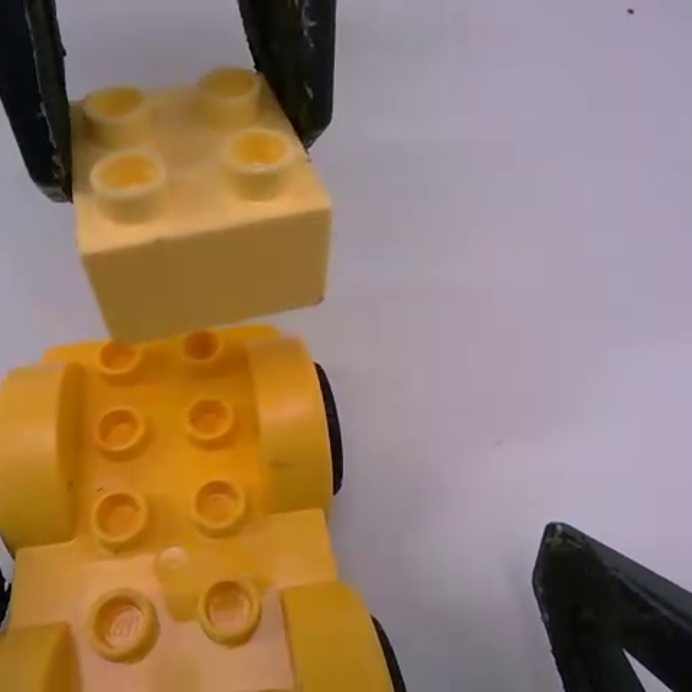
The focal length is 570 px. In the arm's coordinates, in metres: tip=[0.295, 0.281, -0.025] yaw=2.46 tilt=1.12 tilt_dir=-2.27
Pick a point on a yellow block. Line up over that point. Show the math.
Yellow block: pixel (203, 205)
Going straight down, the gripper lands at: (269, 559)
Offset right in the picture ≈ -0.009 m
Offset up in the picture ≈ 0.029 m
Picture right, in the arm's axes = (cos(yaw), sin(yaw)) = (cos(2.46), sin(2.46)) = (-0.777, 0.630)
Picture up, in the arm's axes = (-sin(yaw), cos(yaw)) = (-0.630, -0.777)
Move = offset right × picture right + offset up × picture up = -0.009 × (-0.777, 0.630) + 0.029 × (-0.630, -0.777) = (-0.011, -0.028) m
Target = tip + move = (0.295, 0.281) + (-0.011, -0.028) = (0.284, 0.253) m
Length of the move = √((-0.011)² + (-0.028)²) = 0.030 m
Already lined up (within 0.02 m)? 0.030 ≥ 0.02, so no
